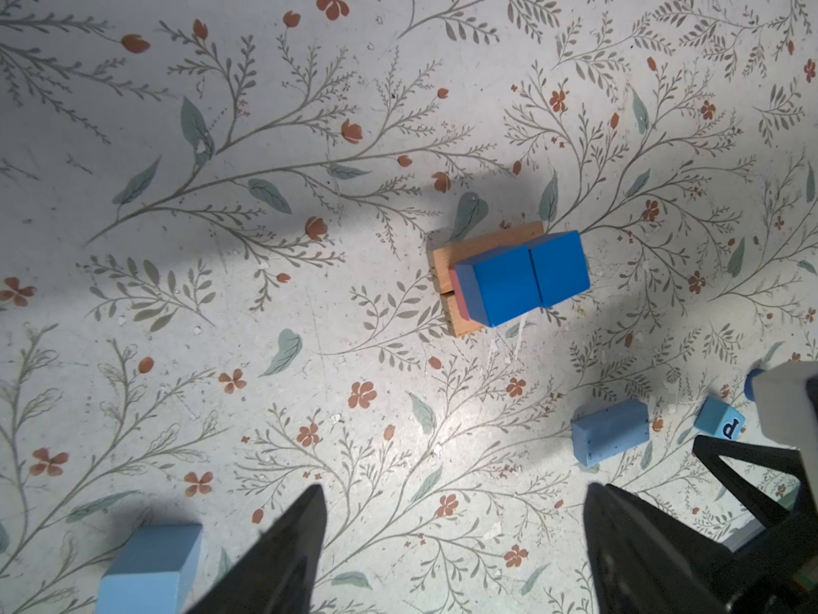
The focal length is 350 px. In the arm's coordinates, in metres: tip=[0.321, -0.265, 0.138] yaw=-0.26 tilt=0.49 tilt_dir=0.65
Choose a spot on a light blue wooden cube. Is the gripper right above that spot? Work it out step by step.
Light blue wooden cube: pixel (148, 578)
Going straight down, the gripper lands at: (386, 378)
Offset right in the image ≈ -0.113 m
Offset up in the image ≈ -0.070 m
Image right, in the arm's axes = (cos(yaw), sin(yaw)) = (cos(-0.26), sin(-0.26)) = (0.966, -0.257)
Image up, in the arm's axes = (-sin(yaw), cos(yaw)) = (0.257, 0.966)
Move = offset right × image right + offset up × image up = -0.113 × (0.966, -0.257) + (-0.070) × (0.257, 0.966) = (-0.127, -0.039) m
New position = tip + move = (0.321, -0.265) + (-0.127, -0.039) = (0.194, -0.304) m
Length of the move = √((-0.127)² + (-0.039)²) = 0.133 m
Lined up (within 0.02 m)? 0.133 ≥ 0.02, so no
